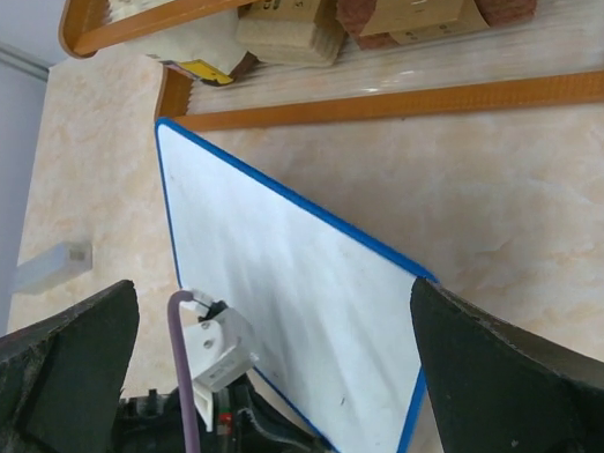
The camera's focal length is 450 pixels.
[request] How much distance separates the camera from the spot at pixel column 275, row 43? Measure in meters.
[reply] 0.435 meters
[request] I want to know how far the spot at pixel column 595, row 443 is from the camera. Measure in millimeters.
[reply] 65 millimeters
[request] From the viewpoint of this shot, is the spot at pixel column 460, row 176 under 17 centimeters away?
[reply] nope
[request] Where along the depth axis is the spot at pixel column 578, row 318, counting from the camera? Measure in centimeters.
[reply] 31.2 centimeters
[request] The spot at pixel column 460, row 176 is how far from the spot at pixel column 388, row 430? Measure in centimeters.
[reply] 20.5 centimeters
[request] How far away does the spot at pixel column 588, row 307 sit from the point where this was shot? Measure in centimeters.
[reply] 30.9 centimeters
